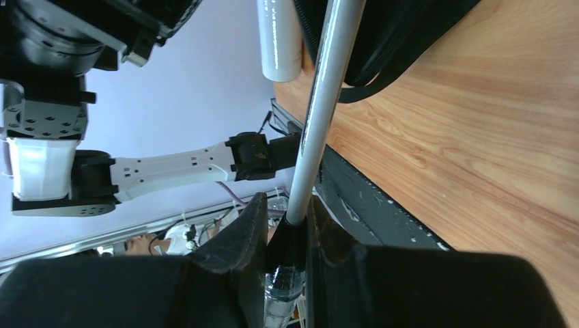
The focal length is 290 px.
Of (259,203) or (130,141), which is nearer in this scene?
(259,203)

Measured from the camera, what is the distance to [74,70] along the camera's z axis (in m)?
0.221

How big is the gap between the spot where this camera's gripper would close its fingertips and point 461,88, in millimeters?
132

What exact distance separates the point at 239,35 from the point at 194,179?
445 millimetres

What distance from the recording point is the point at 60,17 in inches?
5.65

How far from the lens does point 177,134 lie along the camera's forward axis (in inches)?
32.33

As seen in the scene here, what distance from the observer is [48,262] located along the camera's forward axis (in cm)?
3.4

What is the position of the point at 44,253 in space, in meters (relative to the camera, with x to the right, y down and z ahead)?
(-0.689, 0.258, 0.825)

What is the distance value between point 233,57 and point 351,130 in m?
0.535

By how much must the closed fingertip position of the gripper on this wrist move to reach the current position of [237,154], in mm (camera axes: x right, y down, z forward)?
(-82, -32, 376)

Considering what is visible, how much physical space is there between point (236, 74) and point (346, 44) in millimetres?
759

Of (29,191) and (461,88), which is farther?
(29,191)

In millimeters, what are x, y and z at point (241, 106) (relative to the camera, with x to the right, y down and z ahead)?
(-128, -159, 832)

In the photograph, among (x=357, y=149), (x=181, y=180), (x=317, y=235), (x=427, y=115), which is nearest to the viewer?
(x=317, y=235)

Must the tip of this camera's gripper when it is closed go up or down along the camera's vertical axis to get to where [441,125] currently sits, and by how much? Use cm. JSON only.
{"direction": "up", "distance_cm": 4.4}

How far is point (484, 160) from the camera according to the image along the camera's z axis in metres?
0.174

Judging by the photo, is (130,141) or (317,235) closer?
(317,235)

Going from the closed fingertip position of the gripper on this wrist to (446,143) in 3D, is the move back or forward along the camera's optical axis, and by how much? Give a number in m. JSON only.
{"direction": "forward", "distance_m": 0.051}

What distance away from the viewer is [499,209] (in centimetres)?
17.1

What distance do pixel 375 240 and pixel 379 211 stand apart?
259mm

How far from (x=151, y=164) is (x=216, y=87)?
0.384 m

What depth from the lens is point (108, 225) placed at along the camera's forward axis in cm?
86.0

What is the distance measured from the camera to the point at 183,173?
1.588 ft

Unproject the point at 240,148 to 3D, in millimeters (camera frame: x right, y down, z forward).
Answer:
(-83, -25, 528)

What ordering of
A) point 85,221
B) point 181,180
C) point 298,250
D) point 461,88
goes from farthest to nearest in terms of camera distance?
point 85,221, point 181,180, point 461,88, point 298,250

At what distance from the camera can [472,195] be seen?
19.0 cm

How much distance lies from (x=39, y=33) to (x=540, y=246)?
0.305 metres
